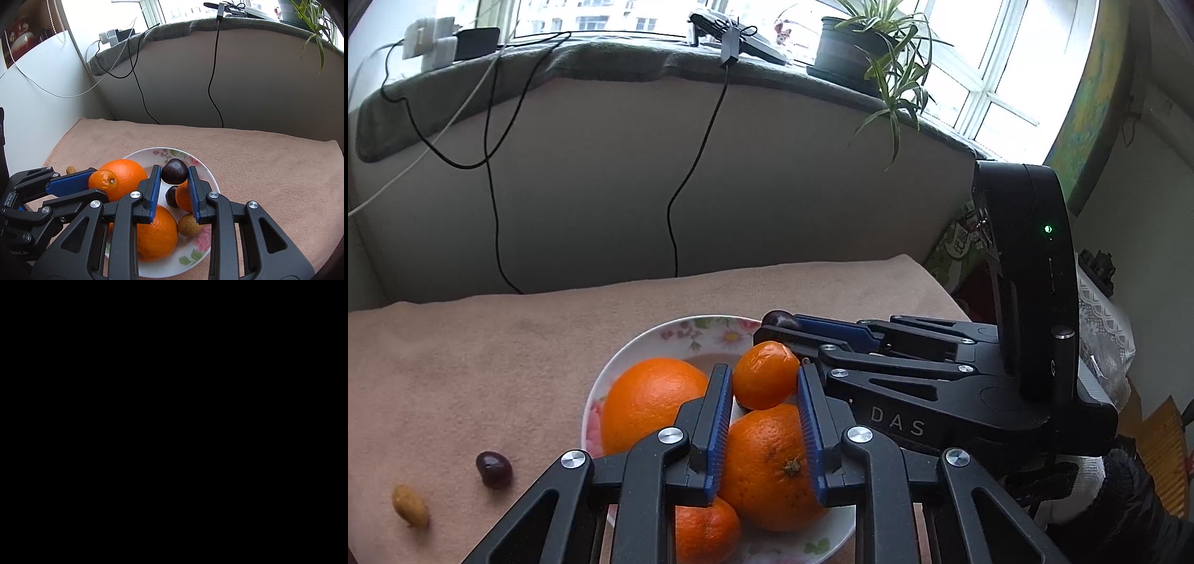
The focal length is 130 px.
Is the camera more than 20 centimetres away from the plate at <206, 172>? True or false? false
Is the camera more than 10 centimetres away from the desk at <268, 163>? True or false? true
Is the camera more than 30 centimetres away from the round plum at <174, 174>? True or false? false
